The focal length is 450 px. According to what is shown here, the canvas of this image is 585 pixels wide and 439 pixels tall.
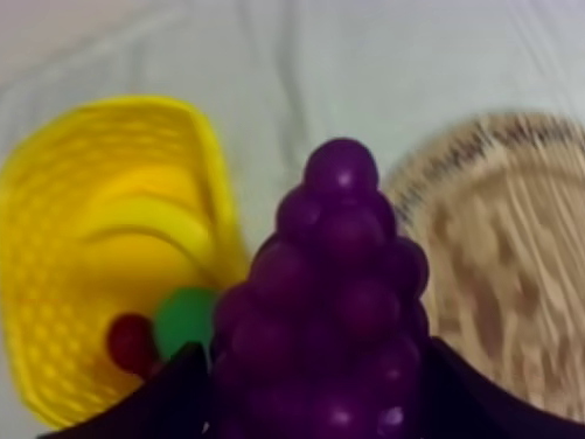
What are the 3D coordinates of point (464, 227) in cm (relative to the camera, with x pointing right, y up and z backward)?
(14.3, -0.6, -35.9)

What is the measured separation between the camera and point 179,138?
336mm

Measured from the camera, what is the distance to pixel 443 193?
36.5 cm

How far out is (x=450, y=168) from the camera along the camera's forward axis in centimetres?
36.7

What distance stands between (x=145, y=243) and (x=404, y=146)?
9.45 inches

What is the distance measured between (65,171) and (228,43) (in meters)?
0.19

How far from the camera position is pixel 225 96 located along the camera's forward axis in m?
0.40

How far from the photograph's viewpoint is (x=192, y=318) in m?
0.33

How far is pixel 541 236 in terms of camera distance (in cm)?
34.5

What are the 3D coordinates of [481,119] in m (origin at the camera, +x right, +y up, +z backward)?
(0.167, 0.089, -0.369)

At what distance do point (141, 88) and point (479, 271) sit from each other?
14.01 inches

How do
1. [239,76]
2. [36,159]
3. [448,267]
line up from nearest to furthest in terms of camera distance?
[36,159] < [448,267] < [239,76]

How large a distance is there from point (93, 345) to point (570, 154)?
0.45 m

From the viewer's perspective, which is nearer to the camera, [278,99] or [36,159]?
[36,159]

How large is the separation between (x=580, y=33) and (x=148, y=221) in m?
0.47

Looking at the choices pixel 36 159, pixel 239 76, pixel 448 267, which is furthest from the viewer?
pixel 239 76

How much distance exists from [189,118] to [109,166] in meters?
0.10

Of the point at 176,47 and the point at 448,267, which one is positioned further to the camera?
the point at 176,47

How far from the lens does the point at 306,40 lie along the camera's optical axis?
0.40 metres

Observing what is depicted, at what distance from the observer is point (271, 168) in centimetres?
38.6

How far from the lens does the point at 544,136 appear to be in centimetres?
35.8

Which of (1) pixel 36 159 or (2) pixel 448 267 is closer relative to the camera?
(1) pixel 36 159

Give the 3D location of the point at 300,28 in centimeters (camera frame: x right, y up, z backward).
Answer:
(0.7, 18.2, -40.5)
